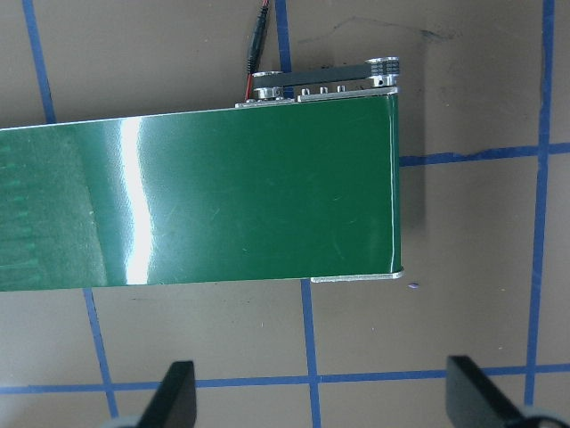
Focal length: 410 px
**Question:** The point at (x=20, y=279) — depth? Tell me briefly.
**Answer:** The point at (x=20, y=279) appears at a camera distance of 38.4cm.

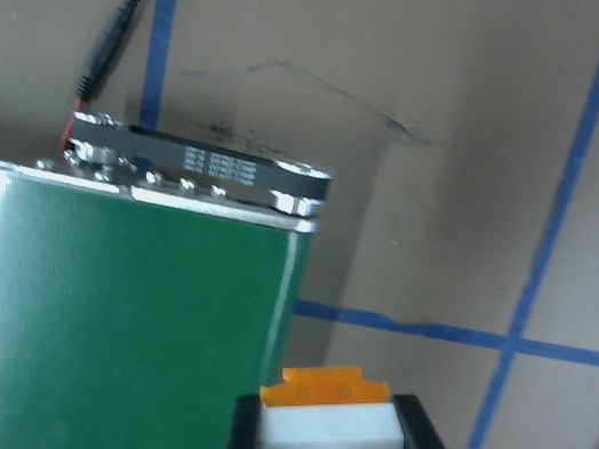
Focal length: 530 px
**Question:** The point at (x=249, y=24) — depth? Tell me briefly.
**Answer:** The point at (x=249, y=24) appears at a camera distance of 27.4cm.

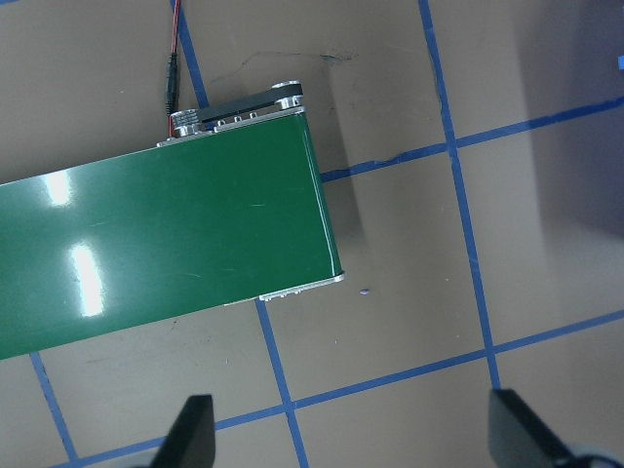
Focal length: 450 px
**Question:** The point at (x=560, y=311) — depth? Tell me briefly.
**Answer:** The point at (x=560, y=311) appears at a camera distance of 51.9cm.

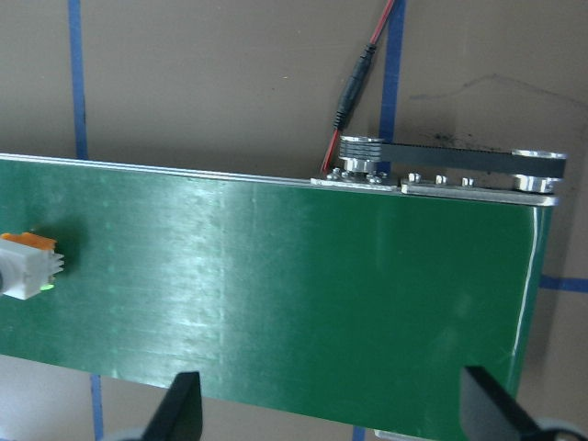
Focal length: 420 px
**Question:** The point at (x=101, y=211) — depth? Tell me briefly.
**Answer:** The point at (x=101, y=211) appears at a camera distance of 28.2cm.

